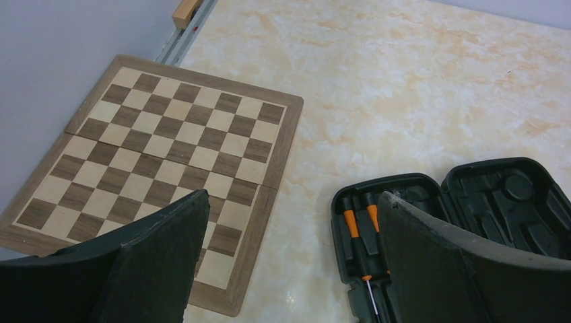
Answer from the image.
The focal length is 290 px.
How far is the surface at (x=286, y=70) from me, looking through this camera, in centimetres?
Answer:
46.6 centimetres
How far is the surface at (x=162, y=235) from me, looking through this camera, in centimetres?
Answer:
9.7 centimetres
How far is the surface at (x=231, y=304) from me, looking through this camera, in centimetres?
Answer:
29.3 centimetres
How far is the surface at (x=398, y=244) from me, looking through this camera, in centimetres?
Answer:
11.6 centimetres
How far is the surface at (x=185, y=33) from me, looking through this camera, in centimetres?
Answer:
51.2 centimetres
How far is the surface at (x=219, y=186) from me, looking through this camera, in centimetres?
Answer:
34.9 centimetres
